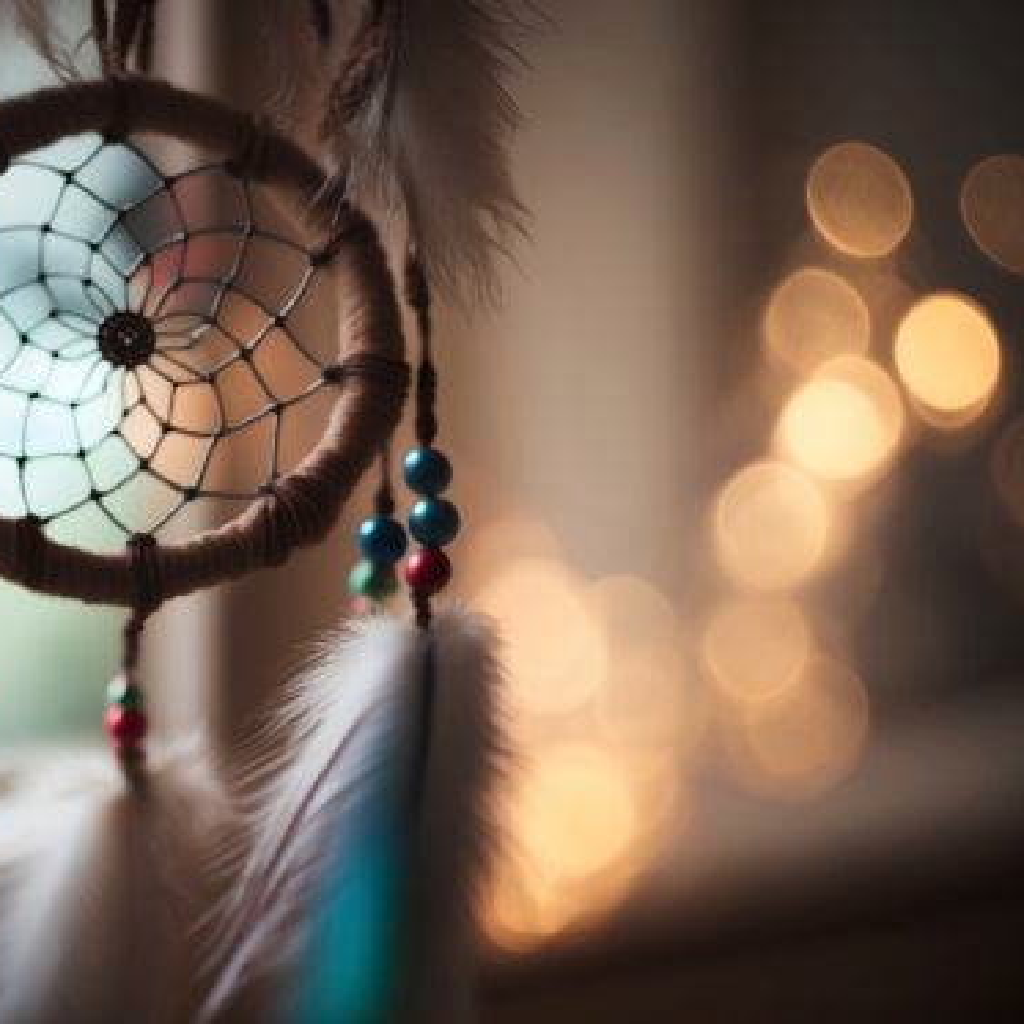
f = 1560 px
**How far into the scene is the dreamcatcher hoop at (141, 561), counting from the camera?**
27.5 centimetres

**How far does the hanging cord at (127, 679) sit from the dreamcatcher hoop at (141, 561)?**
3.8 centimetres

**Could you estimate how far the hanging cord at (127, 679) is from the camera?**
30.4 centimetres

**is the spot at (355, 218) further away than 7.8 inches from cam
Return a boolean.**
true

